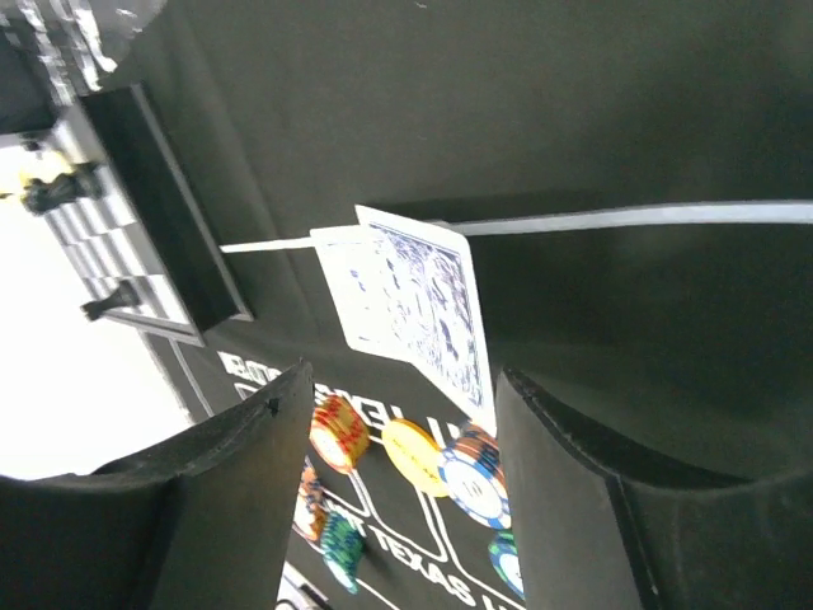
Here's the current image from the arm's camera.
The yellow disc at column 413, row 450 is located 12 centimetres from the end effector's fingertips.
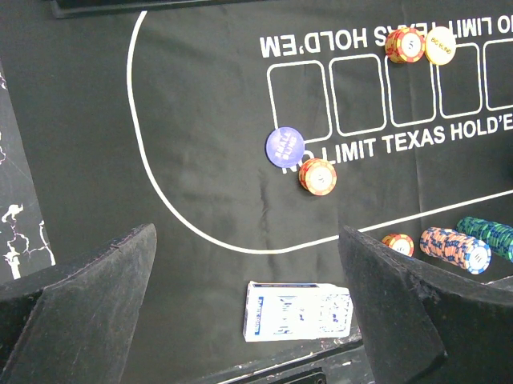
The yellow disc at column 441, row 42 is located 42 centimetres from the end effector's fingertips.
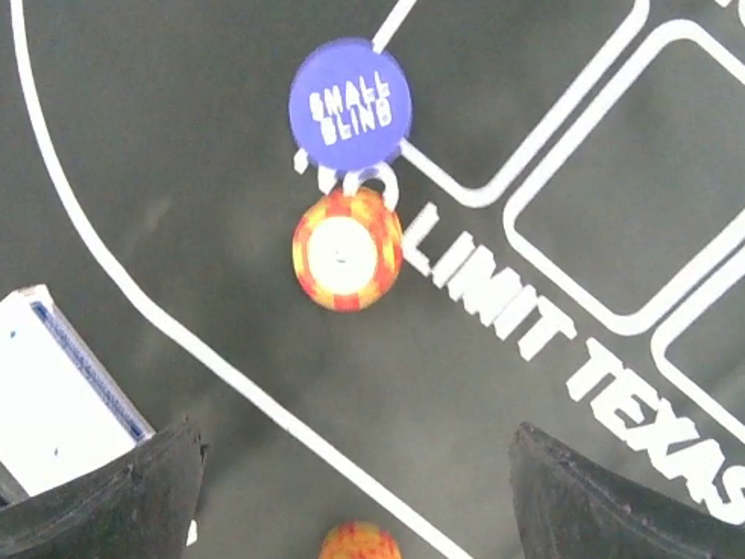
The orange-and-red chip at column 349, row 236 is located 10 centimetres from the end effector's fingertips.
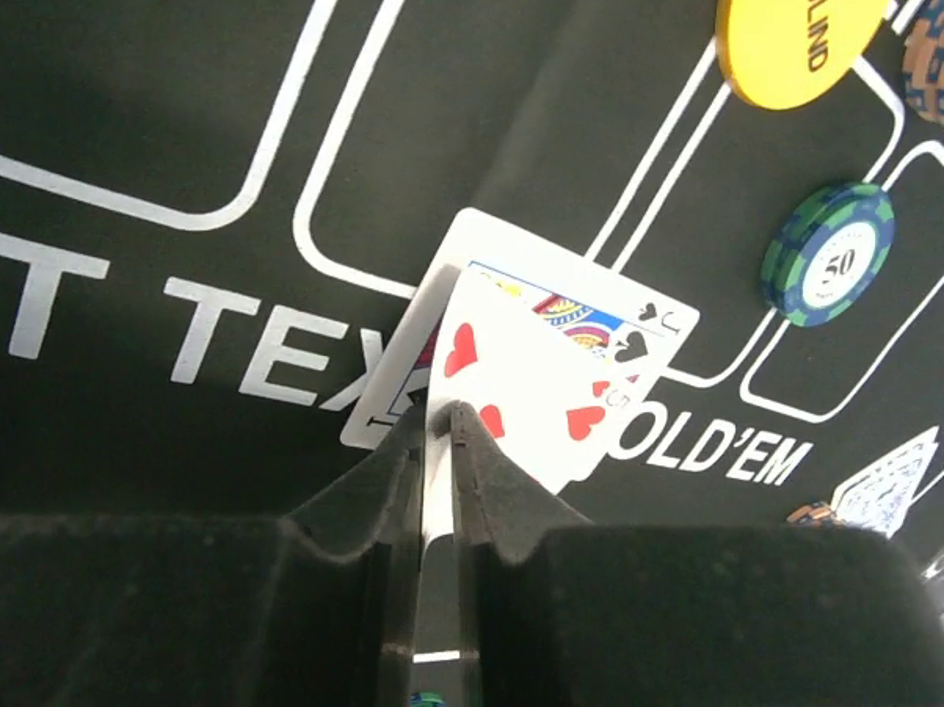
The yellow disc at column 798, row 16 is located 12 centimetres from the end effector's fingertips.
